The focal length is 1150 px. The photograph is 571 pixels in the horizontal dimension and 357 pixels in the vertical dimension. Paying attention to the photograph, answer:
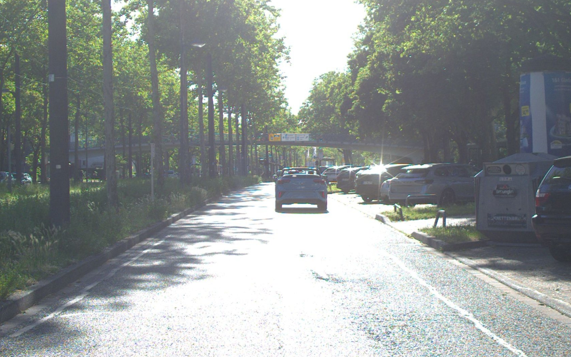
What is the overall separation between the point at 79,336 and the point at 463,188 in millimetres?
27350

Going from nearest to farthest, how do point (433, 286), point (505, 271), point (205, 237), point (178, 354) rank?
1. point (178, 354)
2. point (433, 286)
3. point (505, 271)
4. point (205, 237)

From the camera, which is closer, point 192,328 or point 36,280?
point 192,328

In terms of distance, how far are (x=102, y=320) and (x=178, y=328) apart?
3.09 ft

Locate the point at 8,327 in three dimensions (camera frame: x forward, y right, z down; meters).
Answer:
(10.75, -2.58, 1.38)

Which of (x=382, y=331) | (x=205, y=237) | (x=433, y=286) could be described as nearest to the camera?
(x=382, y=331)

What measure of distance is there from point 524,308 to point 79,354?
5.54 m

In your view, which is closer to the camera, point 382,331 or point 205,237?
point 382,331

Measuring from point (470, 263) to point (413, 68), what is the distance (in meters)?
42.2

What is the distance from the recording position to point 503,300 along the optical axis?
13.6 metres

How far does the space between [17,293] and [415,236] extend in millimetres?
14949

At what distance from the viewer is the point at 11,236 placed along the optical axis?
14997 millimetres

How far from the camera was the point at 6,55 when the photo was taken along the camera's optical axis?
5987 centimetres

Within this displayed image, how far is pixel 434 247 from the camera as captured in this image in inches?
868

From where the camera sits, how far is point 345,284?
49.7 feet

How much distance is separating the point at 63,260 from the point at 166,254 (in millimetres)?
4082

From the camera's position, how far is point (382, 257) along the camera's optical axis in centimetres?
1959

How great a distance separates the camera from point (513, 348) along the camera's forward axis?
1000cm

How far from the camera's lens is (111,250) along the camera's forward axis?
57.9 ft

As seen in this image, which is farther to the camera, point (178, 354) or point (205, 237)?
point (205, 237)

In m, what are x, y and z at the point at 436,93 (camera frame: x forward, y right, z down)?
(57.40, 7.49, -4.17)

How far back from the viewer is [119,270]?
16.8 metres

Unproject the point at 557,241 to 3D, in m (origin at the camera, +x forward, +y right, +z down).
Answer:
(16.66, 3.91, 0.90)
